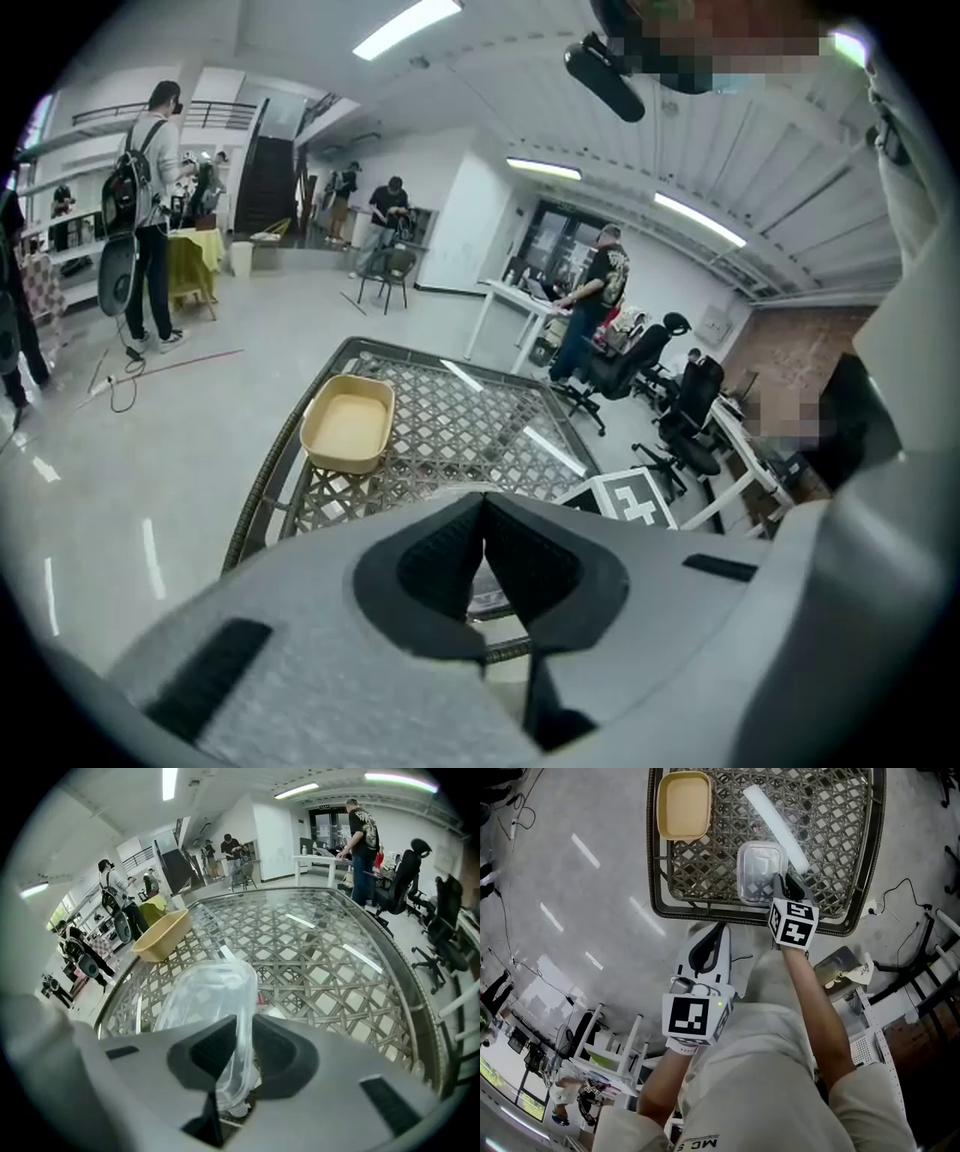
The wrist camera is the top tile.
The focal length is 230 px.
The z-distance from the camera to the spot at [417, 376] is 1.7 ft.
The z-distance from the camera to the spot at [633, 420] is 8.0 ft.
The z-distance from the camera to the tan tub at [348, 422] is 1.1 ft.
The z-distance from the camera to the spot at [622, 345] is 8.3 ft.
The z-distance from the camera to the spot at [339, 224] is 11.5 ft.
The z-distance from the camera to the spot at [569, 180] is 9.7 ft.
